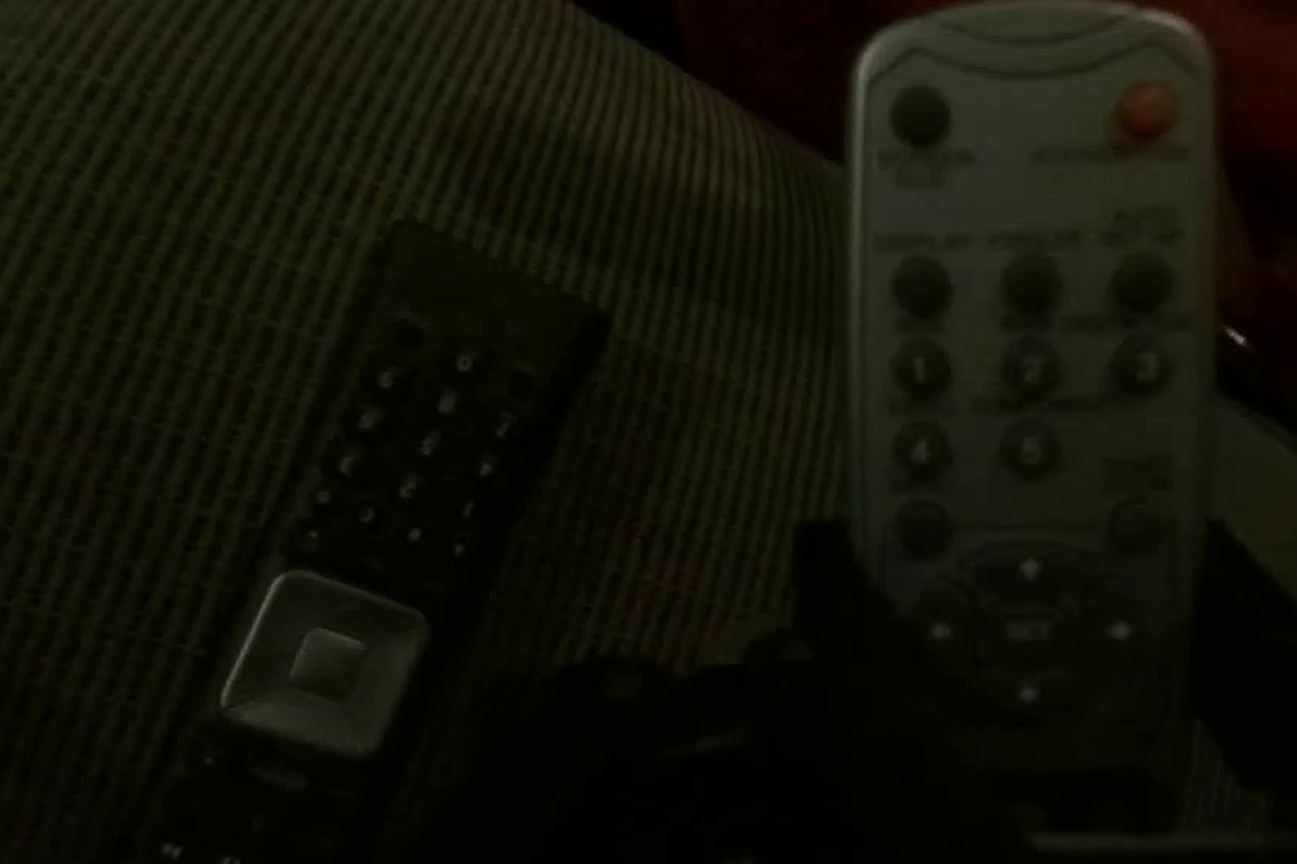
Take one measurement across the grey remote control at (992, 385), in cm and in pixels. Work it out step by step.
True size ≈ 4.8 cm
Opposite edges: (851, 385), (1213, 385)
Size in pixels = 1213 - 851 = 362 px
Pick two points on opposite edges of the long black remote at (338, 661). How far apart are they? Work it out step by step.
True size ≈ 4.2 cm
Opposite edges: (236, 616), (424, 700)
Size in pixels = √((424 - 236)² + (700 - 616)²) = 206 px
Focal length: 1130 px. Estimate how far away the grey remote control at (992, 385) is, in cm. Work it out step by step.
Distance from the camera = focal length · true size / size in pixels = 1130 · 4.8 / 362 = 15.0 cm
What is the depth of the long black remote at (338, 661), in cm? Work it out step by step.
Distance from the camera = focal length · true size / size in pixels = 1130 · 4.2 / 206 = 23.0 cm
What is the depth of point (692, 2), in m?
0.412
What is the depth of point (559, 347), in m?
0.257
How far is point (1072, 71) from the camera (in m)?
0.145
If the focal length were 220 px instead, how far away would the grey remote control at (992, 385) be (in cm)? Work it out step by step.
Distance from the camera = focal length · true size / size in pixels = 220 · 4.8 / 362 = 2.9 cm
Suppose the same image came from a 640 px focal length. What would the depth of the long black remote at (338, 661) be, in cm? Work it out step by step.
Distance from the camera = focal length · true size / size in pixels = 640 · 4.2 / 206 = 13.0 cm
